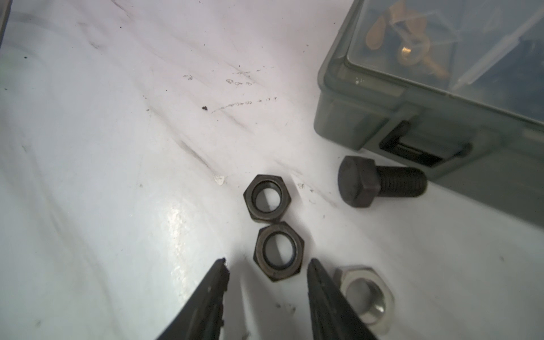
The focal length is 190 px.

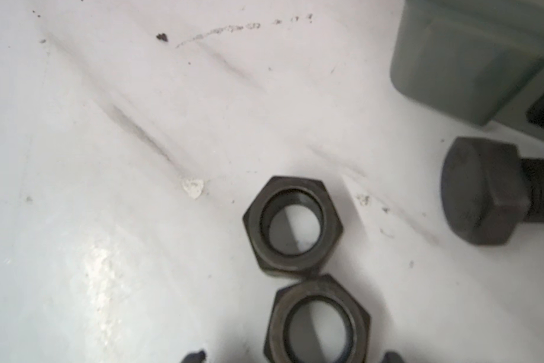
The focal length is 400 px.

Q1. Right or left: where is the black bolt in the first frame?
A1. right

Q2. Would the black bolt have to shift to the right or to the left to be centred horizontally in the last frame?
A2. left

